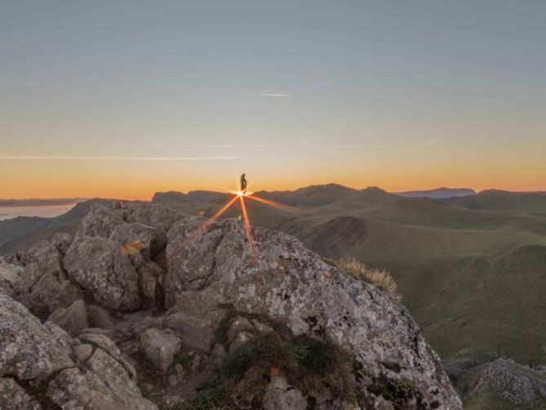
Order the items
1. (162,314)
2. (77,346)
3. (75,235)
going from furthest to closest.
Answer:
(75,235), (162,314), (77,346)

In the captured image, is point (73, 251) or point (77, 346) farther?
point (73, 251)

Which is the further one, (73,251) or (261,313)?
(73,251)

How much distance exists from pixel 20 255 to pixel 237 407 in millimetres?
25098

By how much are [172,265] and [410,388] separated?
10.8m

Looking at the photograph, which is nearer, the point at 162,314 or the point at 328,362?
the point at 328,362

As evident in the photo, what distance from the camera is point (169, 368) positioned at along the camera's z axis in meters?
12.8

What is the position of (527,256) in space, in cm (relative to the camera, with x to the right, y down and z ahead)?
(4850, 972, 7394)

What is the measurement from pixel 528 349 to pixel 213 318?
45.7 metres

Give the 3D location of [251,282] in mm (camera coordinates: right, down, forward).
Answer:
(-851, 3126, 15570)

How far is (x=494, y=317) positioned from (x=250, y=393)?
58.5m

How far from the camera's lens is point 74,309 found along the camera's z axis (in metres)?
14.7

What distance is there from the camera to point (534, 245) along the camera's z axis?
76750 mm

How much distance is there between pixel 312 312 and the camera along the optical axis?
14820 mm

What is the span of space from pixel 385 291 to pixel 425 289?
220ft

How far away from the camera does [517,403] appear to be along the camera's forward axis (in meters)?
26.0

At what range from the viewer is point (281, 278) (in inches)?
616

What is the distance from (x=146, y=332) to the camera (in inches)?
540

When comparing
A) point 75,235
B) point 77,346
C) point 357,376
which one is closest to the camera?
point 77,346

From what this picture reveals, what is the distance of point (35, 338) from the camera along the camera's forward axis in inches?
402

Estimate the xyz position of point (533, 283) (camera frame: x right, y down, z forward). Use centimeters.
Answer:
(4322, 1307, 6444)

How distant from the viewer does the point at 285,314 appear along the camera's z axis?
14812mm

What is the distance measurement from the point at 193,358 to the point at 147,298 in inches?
204
